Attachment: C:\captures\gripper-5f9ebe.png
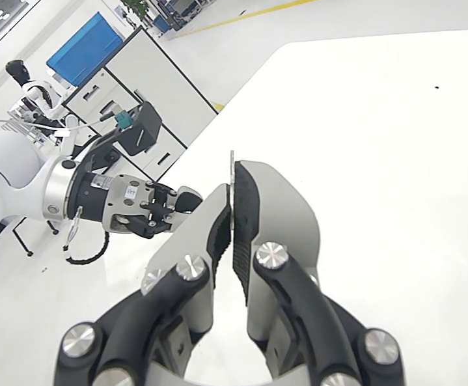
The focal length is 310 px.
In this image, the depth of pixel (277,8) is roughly 3.56 meters.
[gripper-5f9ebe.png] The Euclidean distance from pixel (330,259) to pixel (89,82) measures 2.15 meters.
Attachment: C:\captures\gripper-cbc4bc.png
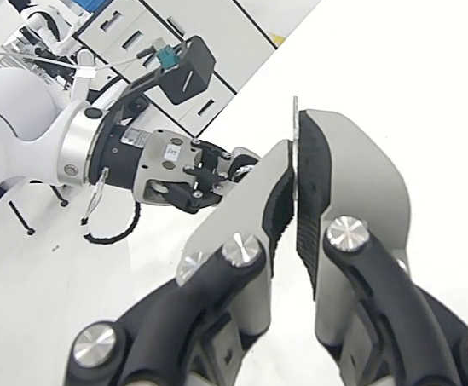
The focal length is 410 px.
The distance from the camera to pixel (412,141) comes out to 0.34 meters.
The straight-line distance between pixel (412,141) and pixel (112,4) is 2.08 meters.
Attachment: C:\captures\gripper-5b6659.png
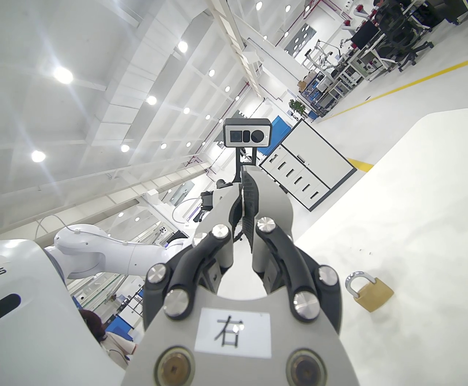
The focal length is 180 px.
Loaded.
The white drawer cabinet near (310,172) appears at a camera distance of 2.16 meters.
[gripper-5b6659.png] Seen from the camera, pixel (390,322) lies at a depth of 0.20 meters.
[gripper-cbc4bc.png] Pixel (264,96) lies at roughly 0.59 meters from the camera.
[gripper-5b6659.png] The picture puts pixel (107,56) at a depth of 2.46 meters.
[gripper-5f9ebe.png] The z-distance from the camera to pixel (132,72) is 2.12 meters.
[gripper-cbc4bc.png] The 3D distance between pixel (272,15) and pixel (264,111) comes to 2.86 meters.
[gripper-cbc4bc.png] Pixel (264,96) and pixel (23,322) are 2.89 meters apart.
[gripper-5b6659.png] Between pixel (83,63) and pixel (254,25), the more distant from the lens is pixel (254,25).
